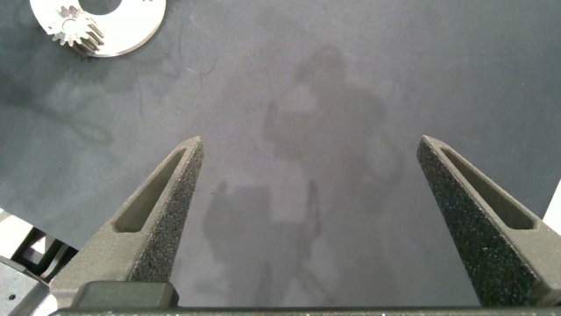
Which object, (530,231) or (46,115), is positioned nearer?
(530,231)

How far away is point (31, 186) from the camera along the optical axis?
0.30 meters

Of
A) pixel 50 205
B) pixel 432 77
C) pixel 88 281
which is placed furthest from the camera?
pixel 432 77

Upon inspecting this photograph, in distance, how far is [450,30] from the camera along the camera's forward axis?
37.1 cm

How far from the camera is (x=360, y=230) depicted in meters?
0.34

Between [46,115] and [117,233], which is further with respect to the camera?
[46,115]

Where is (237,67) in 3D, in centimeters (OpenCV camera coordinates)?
(-5.5, -10.7, 33.2)

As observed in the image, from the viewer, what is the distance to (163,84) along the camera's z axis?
320 mm

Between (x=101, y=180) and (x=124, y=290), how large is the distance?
0.29 metres

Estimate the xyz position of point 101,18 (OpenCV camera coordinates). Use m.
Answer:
(-0.201, -0.153, 0.310)

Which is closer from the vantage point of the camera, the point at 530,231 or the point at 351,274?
the point at 530,231

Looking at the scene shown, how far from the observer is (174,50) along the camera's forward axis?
32.4cm

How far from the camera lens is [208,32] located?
0.33 metres

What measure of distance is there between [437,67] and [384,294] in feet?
0.96

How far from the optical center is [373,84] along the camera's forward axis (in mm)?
352

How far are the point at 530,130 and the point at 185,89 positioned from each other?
0.45 m

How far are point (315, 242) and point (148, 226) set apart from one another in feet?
0.90

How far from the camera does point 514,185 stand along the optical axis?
0.37 metres

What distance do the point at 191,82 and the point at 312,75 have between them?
0.465ft

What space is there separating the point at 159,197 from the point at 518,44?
19.33 inches

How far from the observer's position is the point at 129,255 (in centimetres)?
7.0

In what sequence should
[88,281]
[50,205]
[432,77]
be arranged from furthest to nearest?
1. [432,77]
2. [50,205]
3. [88,281]

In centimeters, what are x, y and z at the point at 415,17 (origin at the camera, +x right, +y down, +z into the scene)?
(16.9, -18.2, 36.5)
